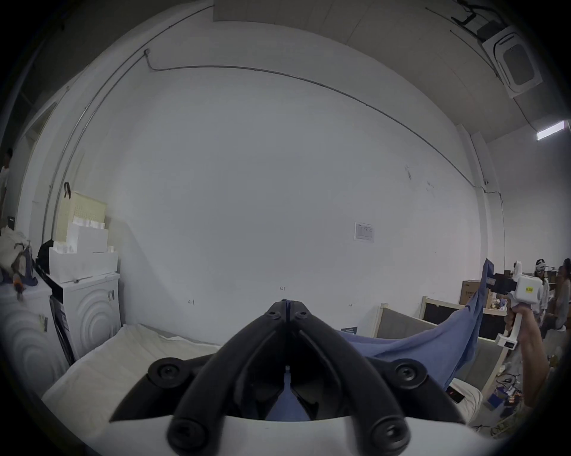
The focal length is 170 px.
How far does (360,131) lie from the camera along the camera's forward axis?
152.0cm

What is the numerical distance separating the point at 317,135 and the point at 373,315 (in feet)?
5.70

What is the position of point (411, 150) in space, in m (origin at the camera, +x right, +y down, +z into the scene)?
(1.690, -1.054, 1.719)

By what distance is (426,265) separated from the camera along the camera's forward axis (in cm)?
153.2

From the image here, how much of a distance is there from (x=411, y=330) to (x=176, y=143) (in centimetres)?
231.1

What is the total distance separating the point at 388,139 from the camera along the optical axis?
1.62 meters

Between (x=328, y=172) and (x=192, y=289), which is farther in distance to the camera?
(x=328, y=172)

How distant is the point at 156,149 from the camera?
104.8 centimetres

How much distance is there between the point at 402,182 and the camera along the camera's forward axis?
1.57 meters

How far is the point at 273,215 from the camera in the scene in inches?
47.46

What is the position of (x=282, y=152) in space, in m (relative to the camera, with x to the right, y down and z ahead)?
(-0.027, -0.611, 1.280)

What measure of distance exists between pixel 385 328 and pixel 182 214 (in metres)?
1.83

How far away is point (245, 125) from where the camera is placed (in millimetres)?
1239

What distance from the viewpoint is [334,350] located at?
0.06 metres

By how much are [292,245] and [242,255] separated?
355 millimetres

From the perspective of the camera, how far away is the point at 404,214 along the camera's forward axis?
59.55 inches

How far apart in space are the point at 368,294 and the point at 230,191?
141.6cm

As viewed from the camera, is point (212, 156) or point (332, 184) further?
point (332, 184)

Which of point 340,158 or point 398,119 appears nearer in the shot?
point 340,158

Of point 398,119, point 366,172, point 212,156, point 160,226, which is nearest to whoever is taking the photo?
point 160,226

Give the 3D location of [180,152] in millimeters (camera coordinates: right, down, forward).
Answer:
(-843, -607, 1096)

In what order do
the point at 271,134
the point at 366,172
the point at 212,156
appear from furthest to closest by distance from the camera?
the point at 366,172
the point at 271,134
the point at 212,156

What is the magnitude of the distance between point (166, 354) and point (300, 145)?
1762 millimetres
